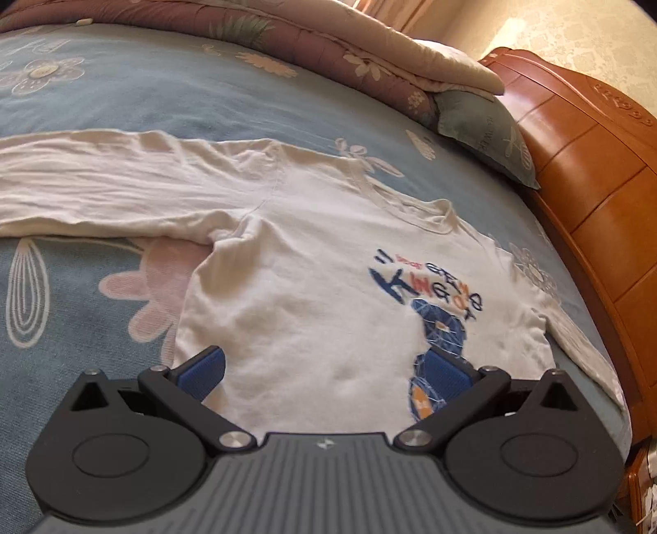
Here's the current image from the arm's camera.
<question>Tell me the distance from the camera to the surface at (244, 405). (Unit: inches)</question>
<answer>5.8 inches</answer>
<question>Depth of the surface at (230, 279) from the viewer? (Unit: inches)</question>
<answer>7.4 inches</answer>
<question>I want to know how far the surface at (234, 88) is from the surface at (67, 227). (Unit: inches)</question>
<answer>14.3 inches</answer>
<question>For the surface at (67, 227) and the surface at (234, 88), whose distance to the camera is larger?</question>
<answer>the surface at (234, 88)</answer>
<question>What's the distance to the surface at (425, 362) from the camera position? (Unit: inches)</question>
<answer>5.5 inches</answer>
